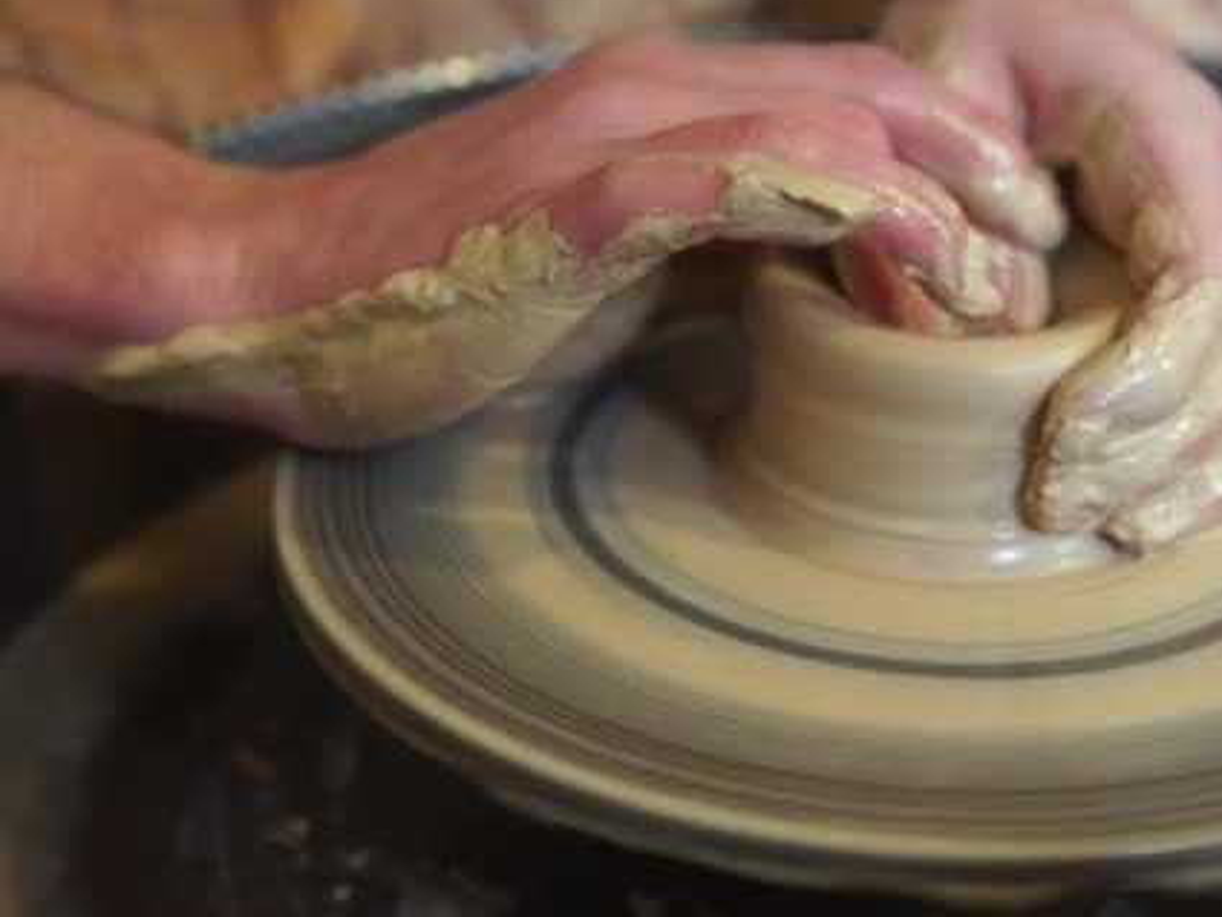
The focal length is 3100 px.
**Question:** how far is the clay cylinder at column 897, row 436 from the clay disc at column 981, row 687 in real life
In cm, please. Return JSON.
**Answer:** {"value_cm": 6.4}

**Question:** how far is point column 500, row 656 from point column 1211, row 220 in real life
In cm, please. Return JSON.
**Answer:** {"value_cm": 19.4}

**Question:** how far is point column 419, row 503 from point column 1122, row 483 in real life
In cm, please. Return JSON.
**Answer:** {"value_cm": 16.3}

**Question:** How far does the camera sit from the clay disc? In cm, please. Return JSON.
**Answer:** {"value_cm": 66.8}

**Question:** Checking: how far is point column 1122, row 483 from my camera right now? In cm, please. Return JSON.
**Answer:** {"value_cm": 69.8}

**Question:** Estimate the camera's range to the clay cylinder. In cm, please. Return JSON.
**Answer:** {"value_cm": 69.8}

